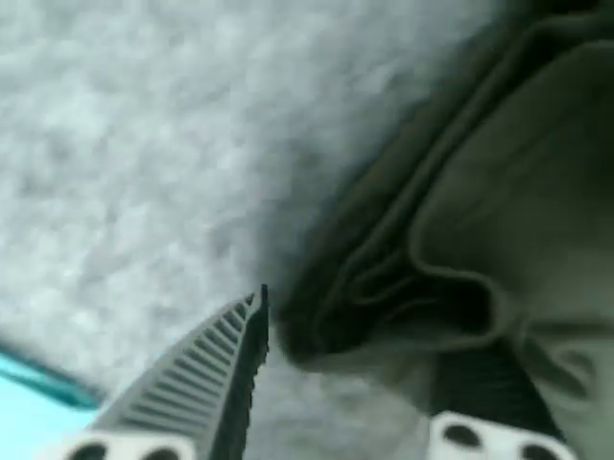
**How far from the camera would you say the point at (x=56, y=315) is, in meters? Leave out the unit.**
0.125

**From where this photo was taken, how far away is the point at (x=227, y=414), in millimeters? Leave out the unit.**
85

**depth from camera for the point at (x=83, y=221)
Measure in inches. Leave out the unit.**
4.4

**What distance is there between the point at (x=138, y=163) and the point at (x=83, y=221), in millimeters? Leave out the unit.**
23

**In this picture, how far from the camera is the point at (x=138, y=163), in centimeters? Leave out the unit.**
10.4

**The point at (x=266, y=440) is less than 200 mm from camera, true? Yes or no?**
yes

